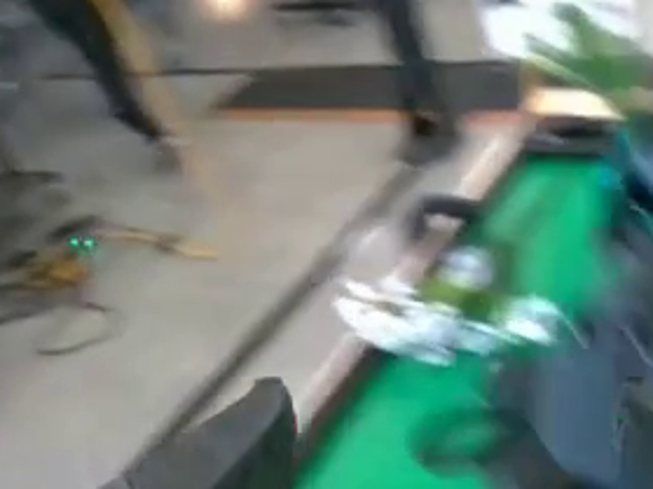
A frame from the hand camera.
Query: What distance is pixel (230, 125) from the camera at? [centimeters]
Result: That's 353.7 centimeters.
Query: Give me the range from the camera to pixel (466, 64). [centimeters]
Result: Roughly 331.2 centimeters.
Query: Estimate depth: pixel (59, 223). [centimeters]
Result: Its depth is about 318.3 centimeters.
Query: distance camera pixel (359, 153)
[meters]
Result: Depth: 2.919 meters.
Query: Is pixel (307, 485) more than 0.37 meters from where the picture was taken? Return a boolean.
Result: true
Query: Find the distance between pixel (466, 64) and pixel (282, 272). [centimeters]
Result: 147.5 centimeters or so.
